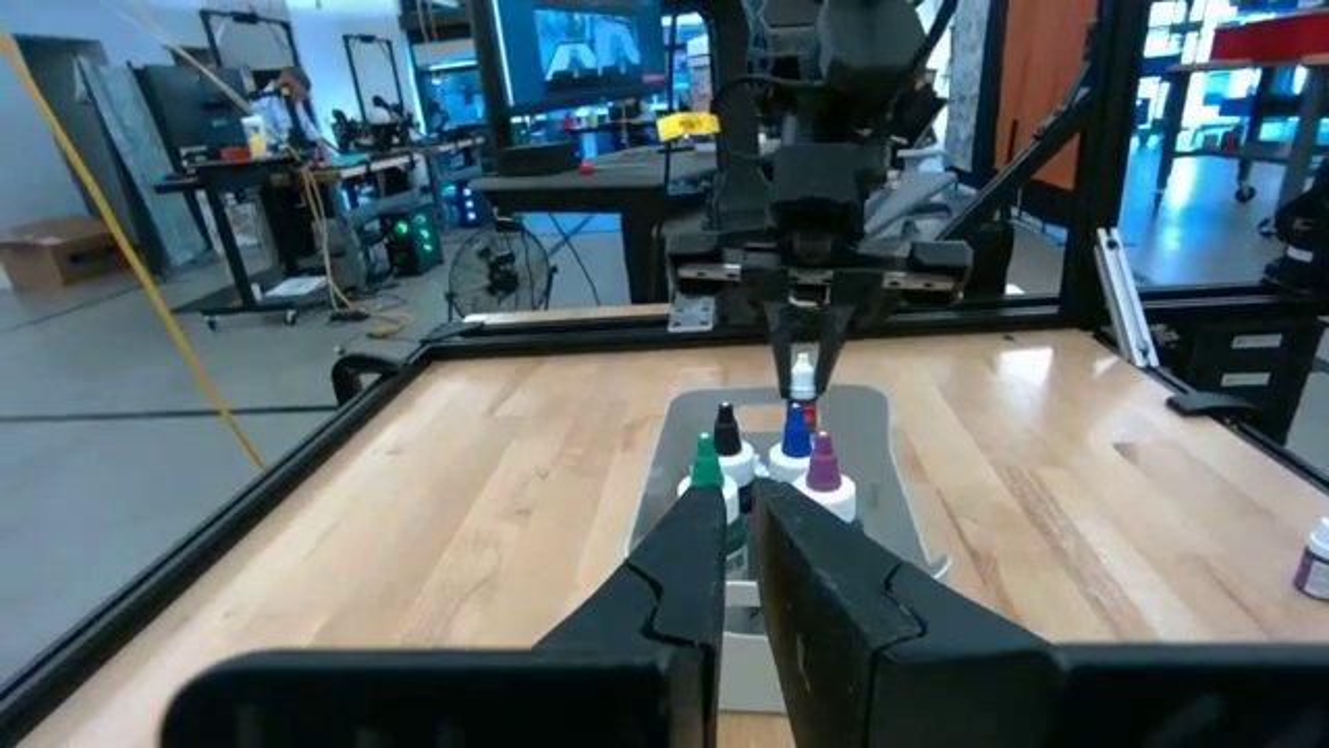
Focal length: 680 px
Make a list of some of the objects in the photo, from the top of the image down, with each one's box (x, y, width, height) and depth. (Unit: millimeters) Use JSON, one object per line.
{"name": "computer monitor", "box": [482, 0, 185, 114], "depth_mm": 1298}
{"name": "computer monitor", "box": [419, 58, 67, 73], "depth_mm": 4916}
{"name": "computer monitor", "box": [135, 66, 110, 92], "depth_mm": 3758}
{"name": "black rolling cart", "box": [156, 158, 166, 172], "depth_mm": 4050}
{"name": "cardboard box", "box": [0, 216, 127, 75], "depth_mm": 4820}
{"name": "black fan", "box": [446, 220, 108, 98], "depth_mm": 3409}
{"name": "small white bottle", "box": [789, 353, 31, 81], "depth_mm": 395}

